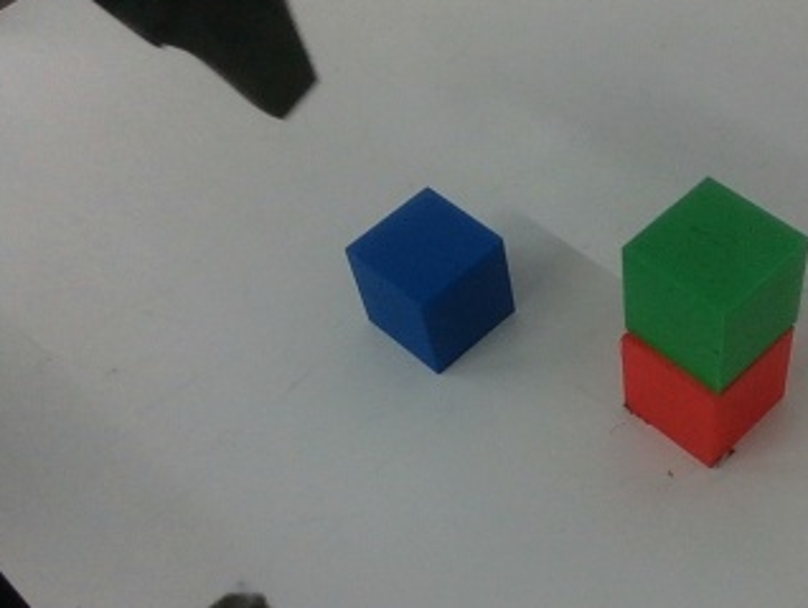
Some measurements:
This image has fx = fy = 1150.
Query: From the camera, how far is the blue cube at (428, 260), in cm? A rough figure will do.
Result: 49cm.
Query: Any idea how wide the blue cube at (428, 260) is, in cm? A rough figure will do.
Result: 7cm.
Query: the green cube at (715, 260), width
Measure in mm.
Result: 68mm.
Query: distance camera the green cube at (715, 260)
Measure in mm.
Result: 410mm.
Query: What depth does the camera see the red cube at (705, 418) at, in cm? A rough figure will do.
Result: 46cm.
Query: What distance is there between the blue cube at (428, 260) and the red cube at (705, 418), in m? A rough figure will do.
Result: 0.14m.
